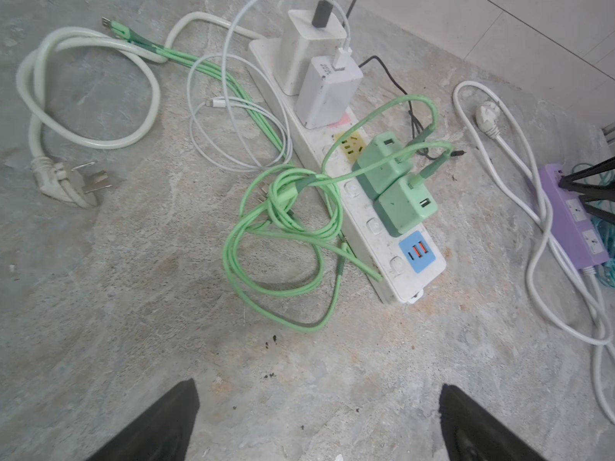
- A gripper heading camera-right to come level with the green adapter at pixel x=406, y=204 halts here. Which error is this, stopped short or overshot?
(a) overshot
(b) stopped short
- b
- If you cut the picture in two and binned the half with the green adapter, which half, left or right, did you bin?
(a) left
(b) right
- b
